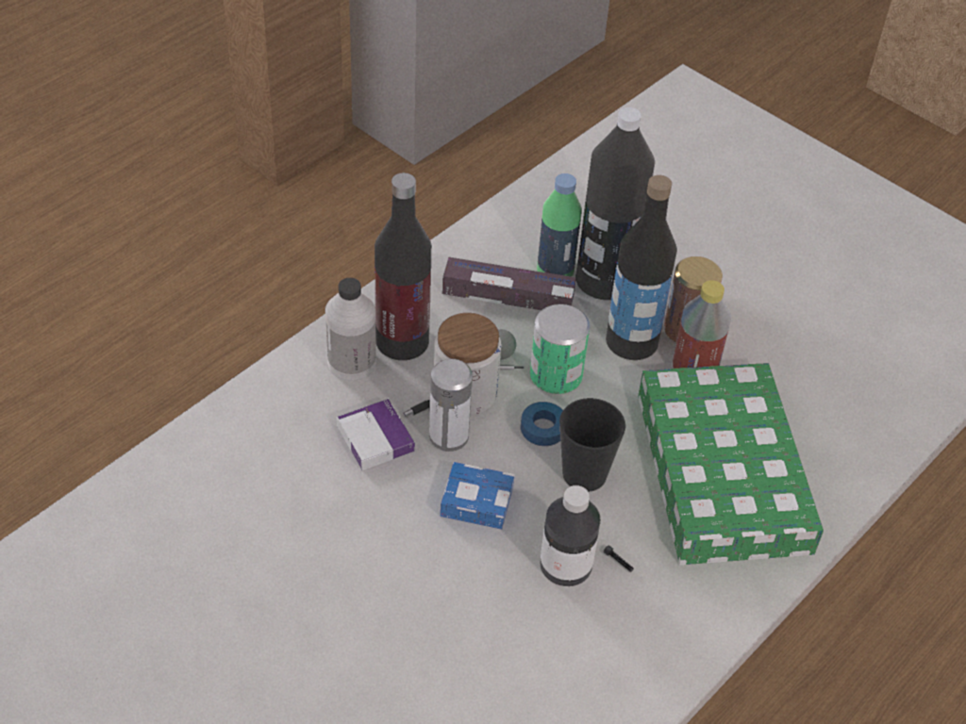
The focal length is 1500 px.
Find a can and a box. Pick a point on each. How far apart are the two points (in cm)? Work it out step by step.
Can: pixel (559, 349), depth ≈ 199.1 cm
Box: pixel (477, 495), depth ≈ 191.0 cm
Difference in the image plane ≈ 21.7 cm
Depth difference = 199.1 − 191.0 = 8.1 cm
Total distance = √(difference in the image plane² + depth difference²) = √(21.7² + 8.1²) = 23.2 cm
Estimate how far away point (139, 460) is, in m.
1.958
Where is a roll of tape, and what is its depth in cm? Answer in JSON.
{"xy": [537, 432], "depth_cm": 199.5}
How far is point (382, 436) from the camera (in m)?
1.976
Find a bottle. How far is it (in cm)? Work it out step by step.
Position in the image: (570, 538)
Edges: (543, 531), (596, 540)
Apparent span = √((596 − 543)² + (540 − 531)²) = 54 px
Real span ≈ 6.4 cm
Distance from the camera = focal length × real span / apparent span = 1500 × 6.4 / 54 = 177.8 cm
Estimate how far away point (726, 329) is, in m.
2.008
